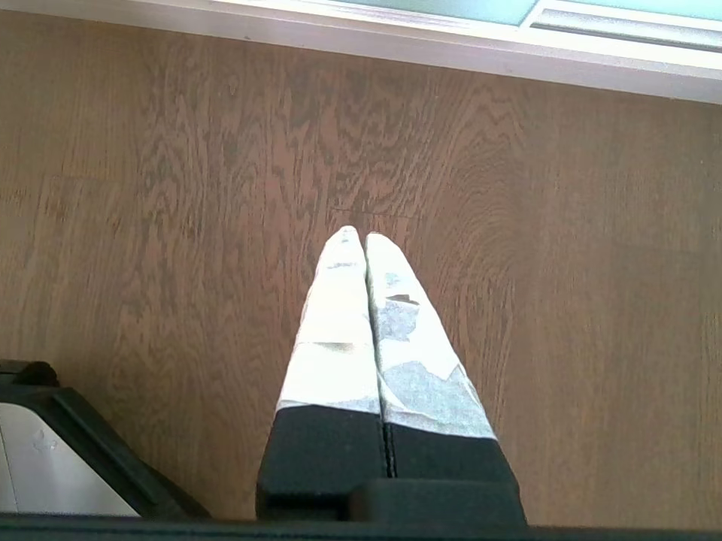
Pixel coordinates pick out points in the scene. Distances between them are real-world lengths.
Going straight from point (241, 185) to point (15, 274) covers 318 mm.
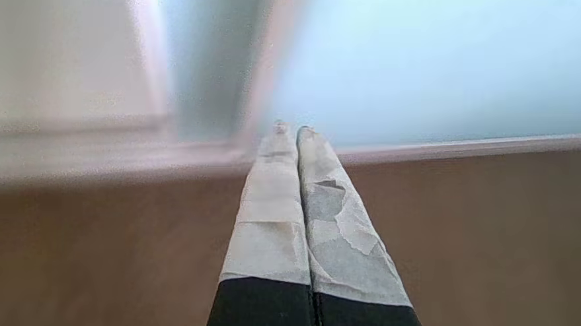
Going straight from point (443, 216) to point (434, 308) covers 203 mm.
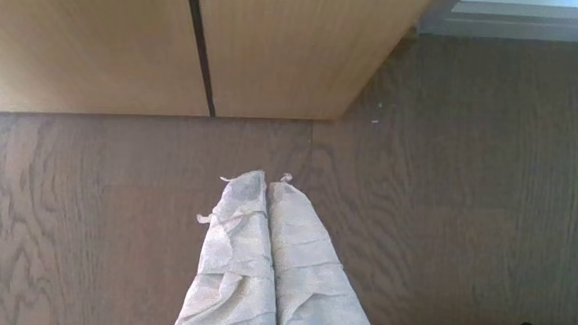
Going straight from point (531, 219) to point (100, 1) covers 576 mm.
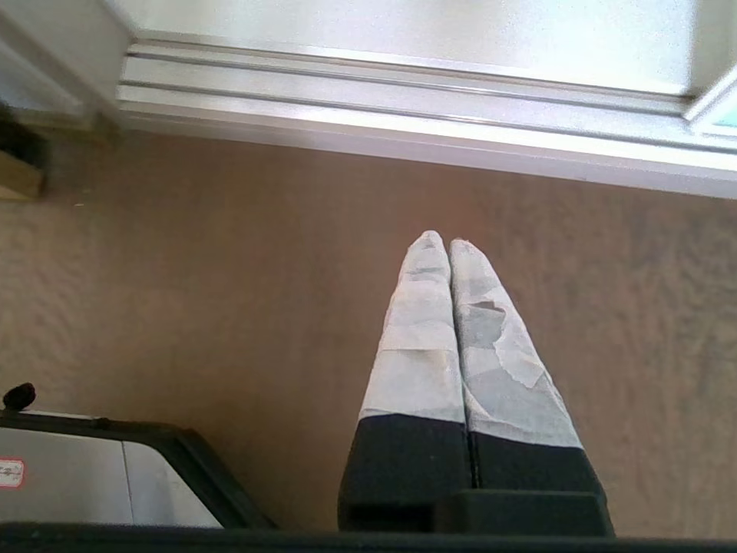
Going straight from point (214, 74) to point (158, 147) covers 143 mm.
